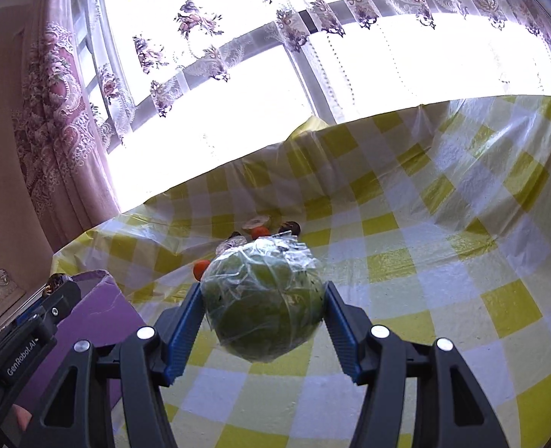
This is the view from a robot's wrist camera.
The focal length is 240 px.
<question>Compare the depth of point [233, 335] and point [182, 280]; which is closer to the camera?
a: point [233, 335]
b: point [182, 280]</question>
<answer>a</answer>
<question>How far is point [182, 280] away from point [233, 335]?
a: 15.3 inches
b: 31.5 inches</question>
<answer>a</answer>
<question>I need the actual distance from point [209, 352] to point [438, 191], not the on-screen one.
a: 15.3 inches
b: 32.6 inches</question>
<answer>a</answer>
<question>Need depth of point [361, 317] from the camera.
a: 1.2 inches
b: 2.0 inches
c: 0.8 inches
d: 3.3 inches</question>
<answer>d</answer>
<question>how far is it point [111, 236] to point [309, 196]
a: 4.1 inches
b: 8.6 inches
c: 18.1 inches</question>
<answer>c</answer>
